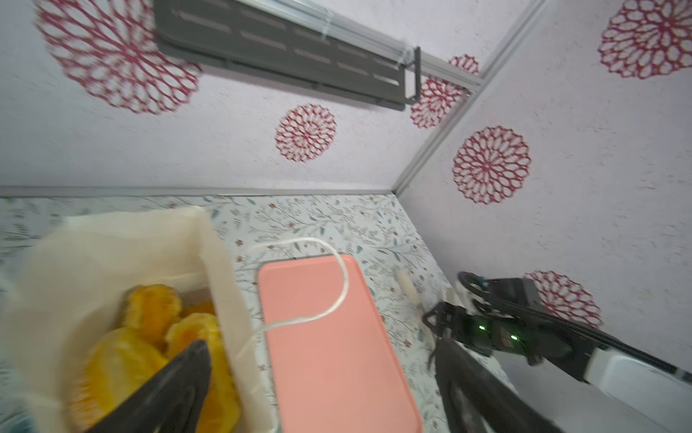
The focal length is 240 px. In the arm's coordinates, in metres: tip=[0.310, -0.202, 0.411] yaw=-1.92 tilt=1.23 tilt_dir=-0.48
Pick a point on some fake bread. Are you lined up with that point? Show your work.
Fake bread: pixel (150, 311)
Spot straight below the gripper: (258, 404)
Gap right in the picture ≈ -0.135 m
Gap up in the picture ≈ 0.101 m
Picture right, in the arm's axes = (cos(yaw), sin(yaw)) = (cos(-1.92), sin(-1.92)) = (-0.342, -0.940)
Picture up, in the arm's axes = (-sin(yaw), cos(yaw)) = (0.940, -0.342)
Move = gap right × picture right + gap up × picture up = -0.135 × (-0.342, -0.940) + 0.101 × (0.940, -0.342) = (0.141, 0.092) m
Goal = tip + move = (0.310, -0.202) + (0.141, 0.092) = (0.451, -0.110) m
Distance to move = √(0.141² + 0.092²) = 0.168 m
Lined up (within 0.02 m)? 0.168 ≥ 0.02, so no
